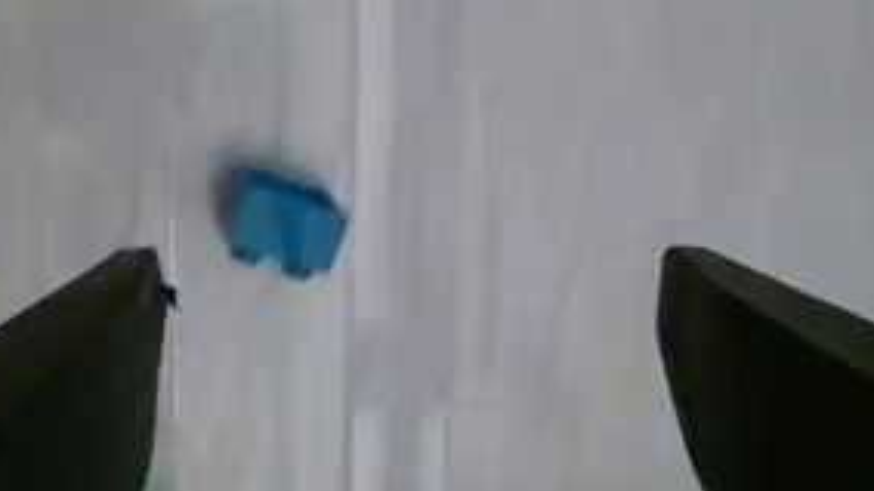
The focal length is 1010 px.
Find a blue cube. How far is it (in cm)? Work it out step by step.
Pixel: (282, 220)
Endpoints: (228, 204), (338, 243)
Size in pixels = sqrt((338 - 228)^2 + (243 - 204)^2) = 117 px
Real size: about 3.4 cm
Depth = focal length * real size / size in pixels = 1010 * 3.4 / 117 = 29.4 cm
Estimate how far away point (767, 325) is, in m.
0.085
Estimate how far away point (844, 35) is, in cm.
35.3
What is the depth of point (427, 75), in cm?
32.8
